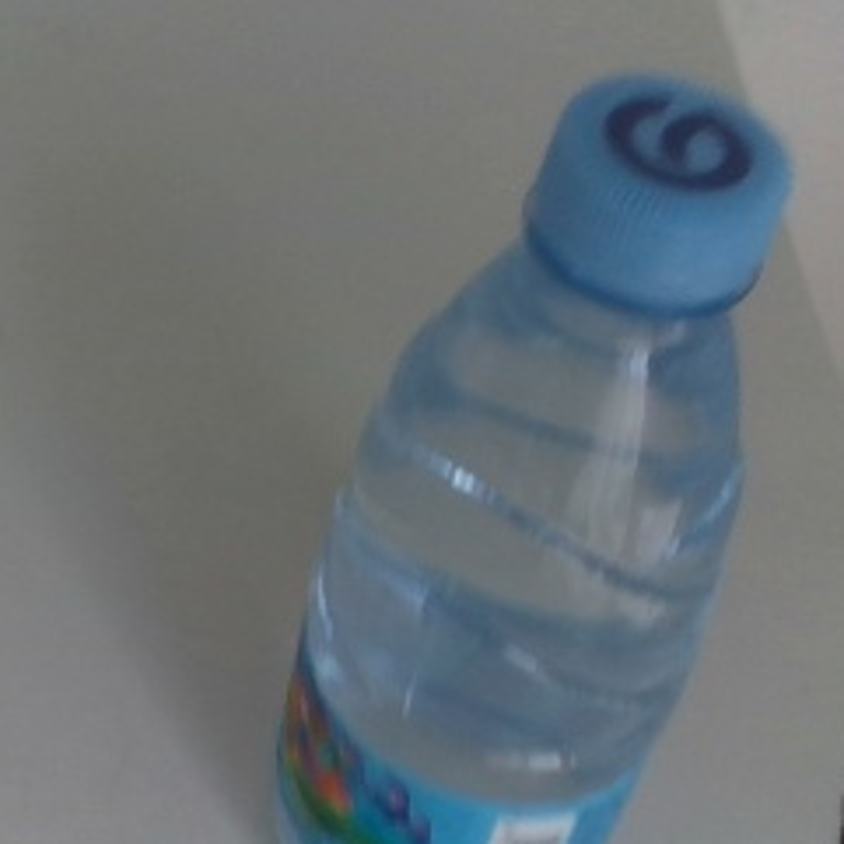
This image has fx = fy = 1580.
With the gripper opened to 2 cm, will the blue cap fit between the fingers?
Nope.

